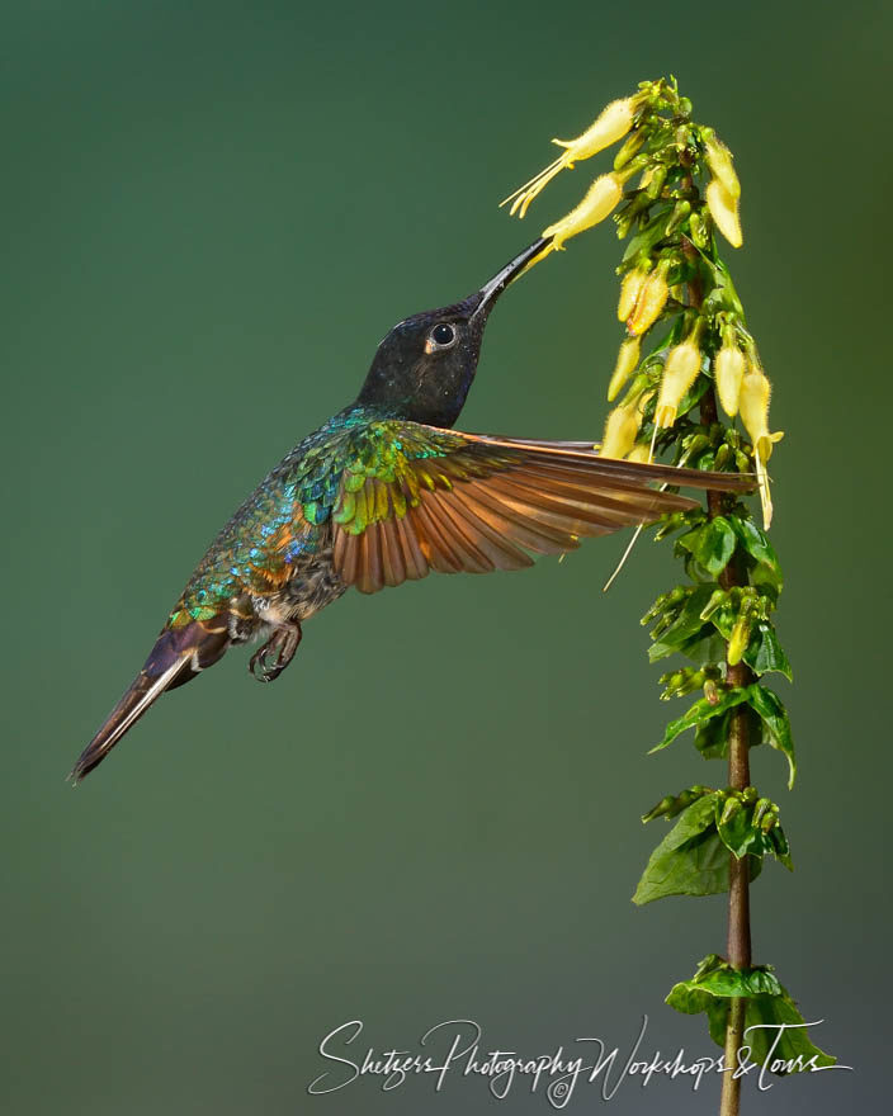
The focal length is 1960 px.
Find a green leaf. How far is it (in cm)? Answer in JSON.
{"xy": [756, 1015], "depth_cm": 27.9}
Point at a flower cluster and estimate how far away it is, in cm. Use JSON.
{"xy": [719, 545], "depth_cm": 26.5}
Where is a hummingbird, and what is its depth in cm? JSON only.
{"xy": [390, 506], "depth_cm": 29.6}
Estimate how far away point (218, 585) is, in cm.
32.0
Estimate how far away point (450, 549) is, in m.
0.284
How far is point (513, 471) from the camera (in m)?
0.279
